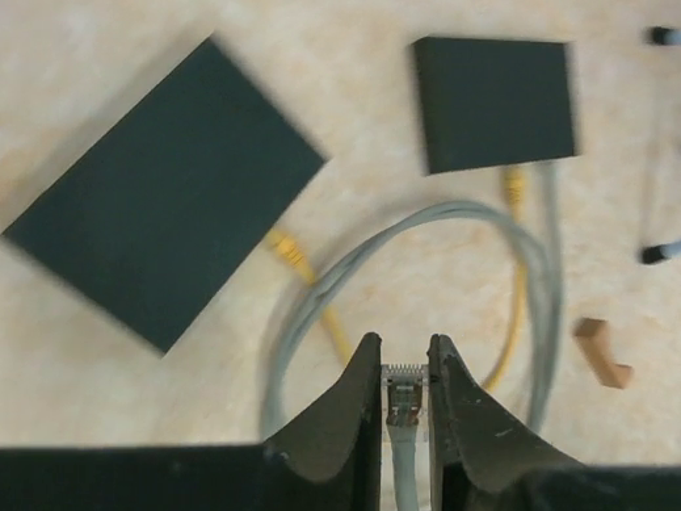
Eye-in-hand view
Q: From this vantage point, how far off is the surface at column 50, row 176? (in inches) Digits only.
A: 12.6
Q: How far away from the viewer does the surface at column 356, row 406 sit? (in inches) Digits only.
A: 3.7
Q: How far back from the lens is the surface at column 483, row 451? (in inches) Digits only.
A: 2.8
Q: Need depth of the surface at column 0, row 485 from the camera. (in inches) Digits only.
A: 1.4
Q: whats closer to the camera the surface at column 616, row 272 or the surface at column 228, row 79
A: surface at column 228, row 79
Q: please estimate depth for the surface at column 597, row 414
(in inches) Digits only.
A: 21.5
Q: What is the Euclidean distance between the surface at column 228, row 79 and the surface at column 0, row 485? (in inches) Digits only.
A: 12.7
